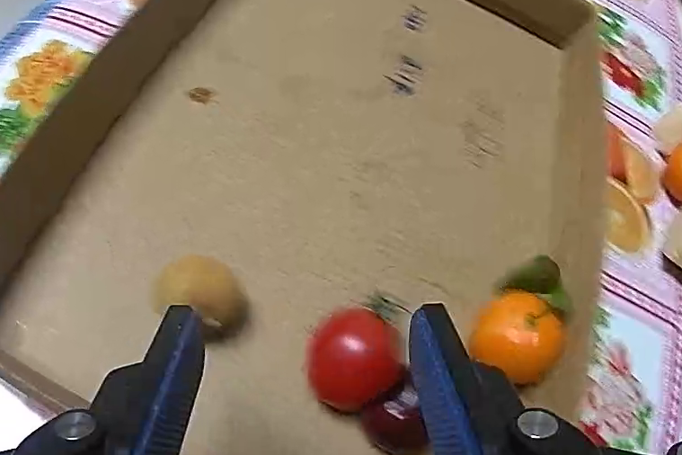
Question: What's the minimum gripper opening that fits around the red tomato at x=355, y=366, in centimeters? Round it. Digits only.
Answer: 3

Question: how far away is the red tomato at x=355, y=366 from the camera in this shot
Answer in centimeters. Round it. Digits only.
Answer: 16

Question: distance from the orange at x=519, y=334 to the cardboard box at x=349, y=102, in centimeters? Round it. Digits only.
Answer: 13

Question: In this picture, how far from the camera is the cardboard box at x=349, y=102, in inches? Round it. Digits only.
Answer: 10

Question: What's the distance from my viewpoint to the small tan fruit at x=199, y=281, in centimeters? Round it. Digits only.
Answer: 17

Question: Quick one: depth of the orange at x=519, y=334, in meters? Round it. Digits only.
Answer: 0.18

